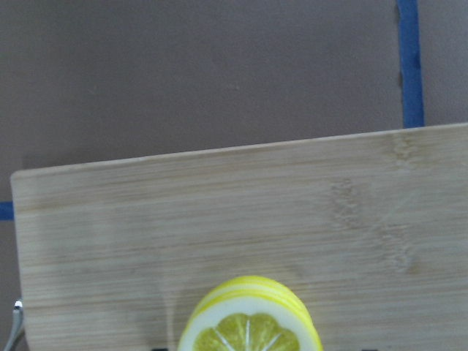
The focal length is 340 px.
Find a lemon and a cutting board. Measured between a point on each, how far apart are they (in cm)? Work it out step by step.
Lemon: pixel (251, 314), depth: about 13.6 cm
Cutting board: pixel (355, 219), depth: about 15.4 cm
Gap across the image: about 6.0 cm
Depth gap = 15.4 - 13.6 = 1.8 cm
Distance = sqrt(gap across the image^2 + depth gap^2) = sqrt(6.0^2 + 1.8^2) = 6.3 cm
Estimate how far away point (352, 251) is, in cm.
15.5
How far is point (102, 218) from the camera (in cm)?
16.0
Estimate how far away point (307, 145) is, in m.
0.156
